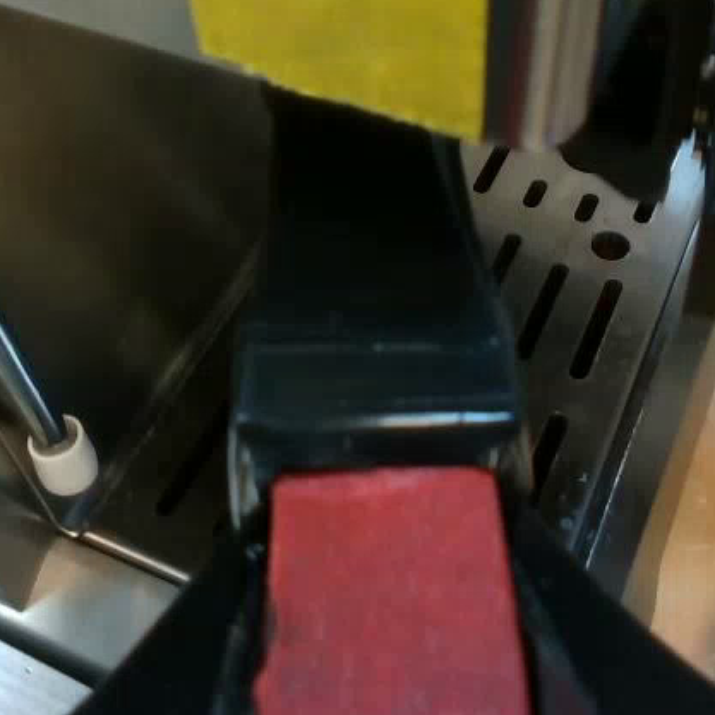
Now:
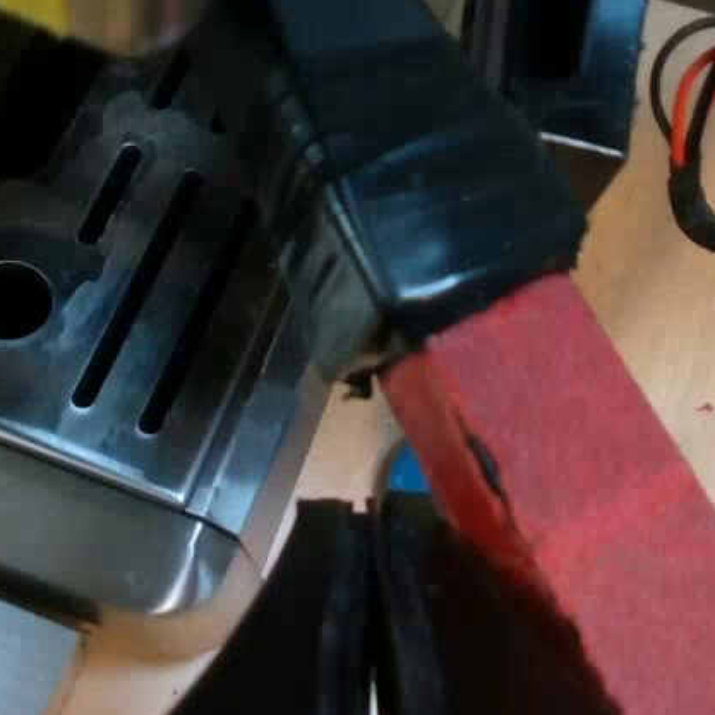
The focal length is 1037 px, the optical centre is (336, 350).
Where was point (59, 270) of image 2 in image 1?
hidden
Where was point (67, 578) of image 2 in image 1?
out of view
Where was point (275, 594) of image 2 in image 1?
on the gripper
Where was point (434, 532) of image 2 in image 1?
on the gripper
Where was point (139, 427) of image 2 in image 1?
hidden
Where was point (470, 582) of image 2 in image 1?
on the gripper
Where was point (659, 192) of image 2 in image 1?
out of view
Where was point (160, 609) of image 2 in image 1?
out of view
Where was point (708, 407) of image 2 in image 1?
out of view
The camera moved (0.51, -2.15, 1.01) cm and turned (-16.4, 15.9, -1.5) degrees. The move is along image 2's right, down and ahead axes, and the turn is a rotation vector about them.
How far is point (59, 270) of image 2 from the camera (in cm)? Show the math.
In image 1: hidden, so can't triangulate
Depth ~ 23.6 cm
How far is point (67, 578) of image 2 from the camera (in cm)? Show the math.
In image 1: out of view, so can't triangulate
Depth ~ 21.6 cm
